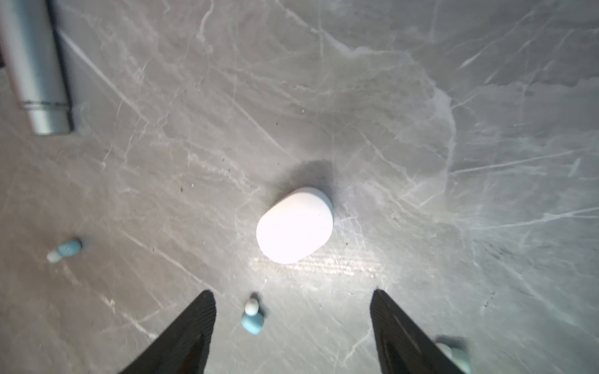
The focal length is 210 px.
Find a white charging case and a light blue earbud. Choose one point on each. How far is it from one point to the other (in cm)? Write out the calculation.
White charging case: at (295, 225), depth ~ 14.4 cm
Light blue earbud: at (252, 319), depth ~ 18.6 cm
Gap across the image ~ 9.4 cm
Depth gap = 18.6 - 14.4 = 4.2 cm
Distance = sqrt(gap across the image**2 + depth gap**2) = sqrt(9.4**2 + 4.2**2) = 10.3 cm
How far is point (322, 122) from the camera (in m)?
0.153
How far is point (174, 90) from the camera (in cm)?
17.5
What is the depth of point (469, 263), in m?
0.148
